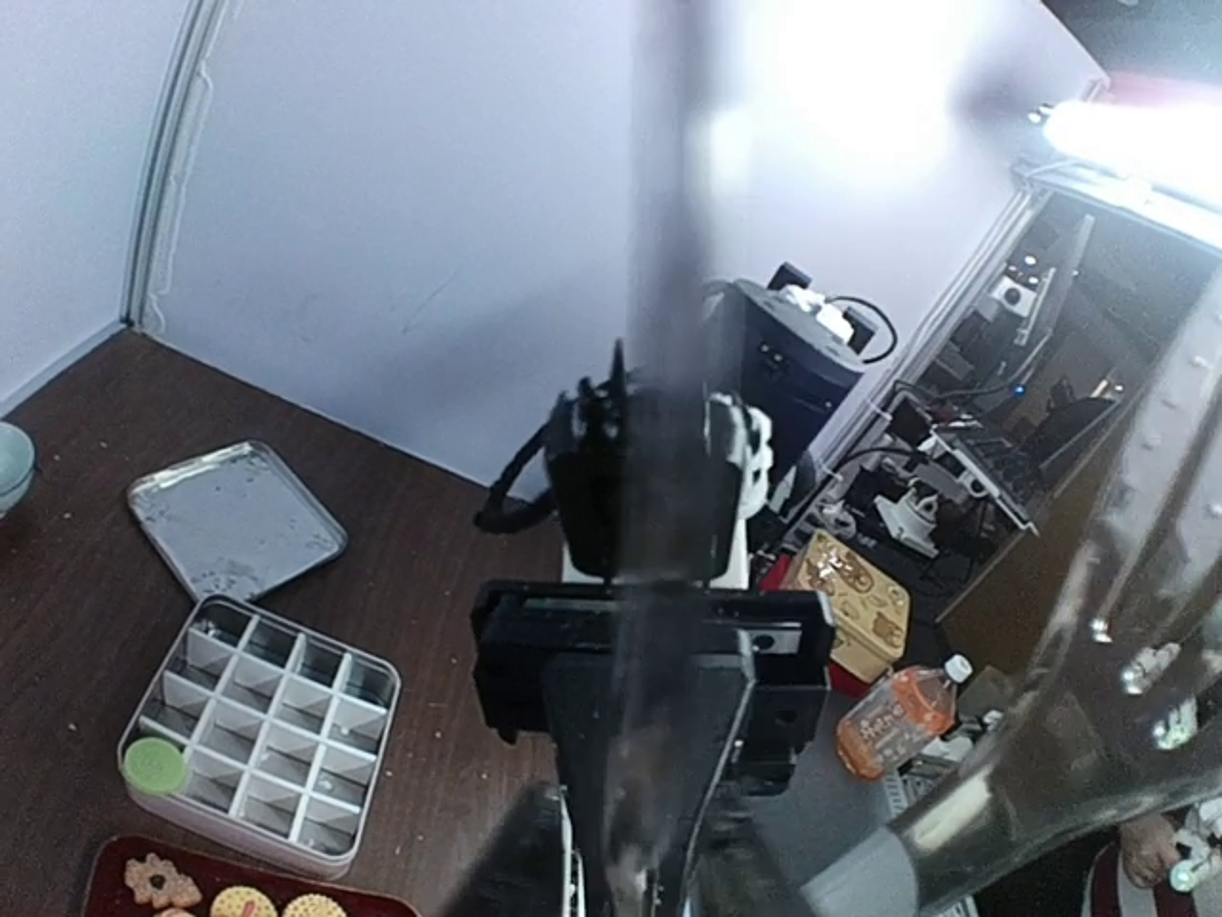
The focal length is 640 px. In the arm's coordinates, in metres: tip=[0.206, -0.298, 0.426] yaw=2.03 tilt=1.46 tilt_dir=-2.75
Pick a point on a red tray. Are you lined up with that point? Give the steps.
Red tray: at (264, 879)
Where the gripper would land if lowered vertically: below the image
Offset right in the image: about -0.080 m
Offset up in the image: about 0.090 m
Image right, in the arm's axes = (cos(yaw), sin(yaw)) = (cos(2.03), sin(2.03)) = (-0.443, 0.896)
Image up, in the arm's axes = (-sin(yaw), cos(yaw)) = (-0.896, -0.443)
Move = offset right * image right + offset up * image up = -0.080 * (-0.443, 0.896) + 0.090 * (-0.896, -0.443) = (-0.045, -0.112) m
Target = tip + move = (0.206, -0.298) + (-0.045, -0.112) = (0.161, -0.410) m
Length of the move = sqrt((-0.045)^2 + (-0.112)^2) = 0.121 m
Lined up (within 0.02 m)? 0.121 >= 0.02, so no
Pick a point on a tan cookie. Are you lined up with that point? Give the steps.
Tan cookie: at (155, 883)
Where the gripper would land if lowered vertically: below the image
Offset right in the image: about -0.150 m
Offset up in the image: about 0.052 m
Image right, in the arm's axes = (cos(yaw), sin(yaw)) = (cos(2.03), sin(2.03)) = (-0.443, 0.896)
Image up, in the arm's axes = (-sin(yaw), cos(yaw)) = (-0.896, -0.443)
Move = offset right * image right + offset up * image up = -0.150 * (-0.443, 0.896) + 0.052 * (-0.896, -0.443) = (0.020, -0.157) m
Target = tip + move = (0.206, -0.298) + (0.020, -0.157) = (0.226, -0.455) m
Length of the move = sqrt(0.020^2 + (-0.157)^2) = 0.158 m
Lined up (within 0.02 m)? 0.158 >= 0.02, so no
